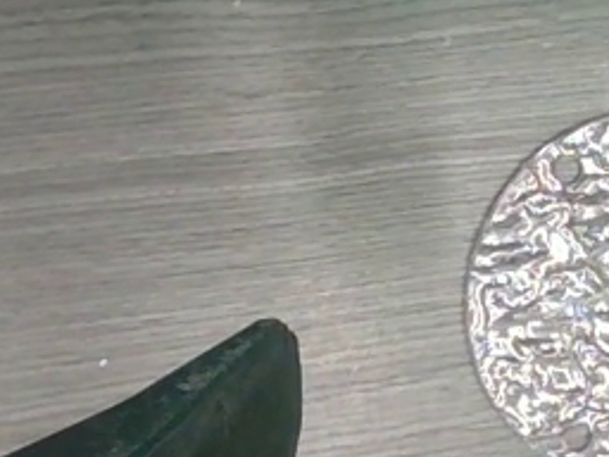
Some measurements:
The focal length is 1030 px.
> What is the distance between the point at 379,5 and the point at 593,398, measured point to point?
A. 43 mm
B. 136 mm
C. 93 mm
D. 63 mm
B.
> Work out how far the point at 593,398 is from the camera's viewpoint.
A. 310 mm
B. 606 mm
C. 1184 mm
A.
> Looking at this photo, would you say the point at 10,103 is nearer to the camera than the point at 267,415?
A. No
B. Yes
A.
